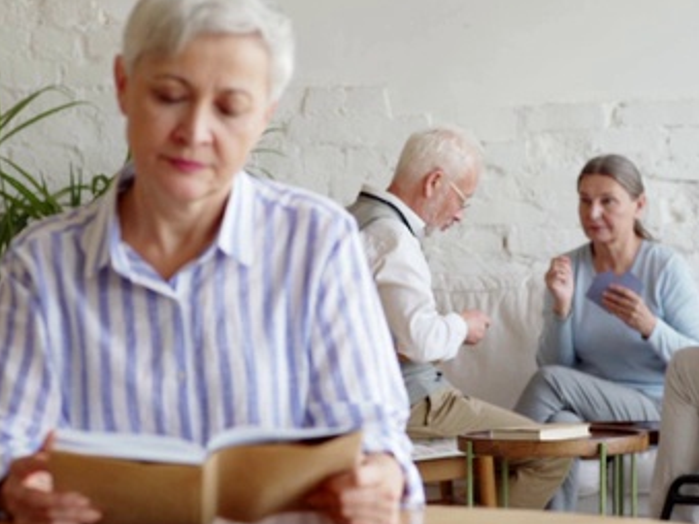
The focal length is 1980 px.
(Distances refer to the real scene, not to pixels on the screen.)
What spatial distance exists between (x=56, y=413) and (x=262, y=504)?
12.3 inches

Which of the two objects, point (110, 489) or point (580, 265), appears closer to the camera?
point (110, 489)

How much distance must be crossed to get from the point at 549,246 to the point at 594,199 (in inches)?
25.0

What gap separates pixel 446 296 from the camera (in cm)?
605

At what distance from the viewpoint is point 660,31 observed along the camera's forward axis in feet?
20.4

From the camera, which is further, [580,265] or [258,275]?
[580,265]

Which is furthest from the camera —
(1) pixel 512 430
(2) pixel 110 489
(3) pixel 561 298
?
(3) pixel 561 298

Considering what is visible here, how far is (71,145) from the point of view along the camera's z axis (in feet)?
20.5

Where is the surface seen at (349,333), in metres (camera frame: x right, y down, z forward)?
(0.00, 0.07, 2.02)

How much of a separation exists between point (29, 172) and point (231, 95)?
439 centimetres

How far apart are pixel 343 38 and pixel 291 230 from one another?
13.9 ft

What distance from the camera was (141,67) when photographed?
6.43 feet

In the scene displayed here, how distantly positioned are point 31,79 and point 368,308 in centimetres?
434

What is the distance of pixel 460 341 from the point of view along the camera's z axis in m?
4.79

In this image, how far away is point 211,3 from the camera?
6.27 ft

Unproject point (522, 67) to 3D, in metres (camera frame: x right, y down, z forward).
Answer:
(0.54, -0.61, 6.21)

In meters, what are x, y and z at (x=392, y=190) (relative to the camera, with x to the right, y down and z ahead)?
(0.11, -0.19, 5.16)

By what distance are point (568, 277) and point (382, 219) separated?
864 mm

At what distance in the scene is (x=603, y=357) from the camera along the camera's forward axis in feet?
18.1

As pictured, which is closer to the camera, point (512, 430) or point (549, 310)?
point (512, 430)

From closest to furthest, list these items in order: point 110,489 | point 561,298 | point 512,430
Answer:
point 110,489
point 512,430
point 561,298

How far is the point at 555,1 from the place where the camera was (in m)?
6.21

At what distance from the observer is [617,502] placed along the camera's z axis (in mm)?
4962
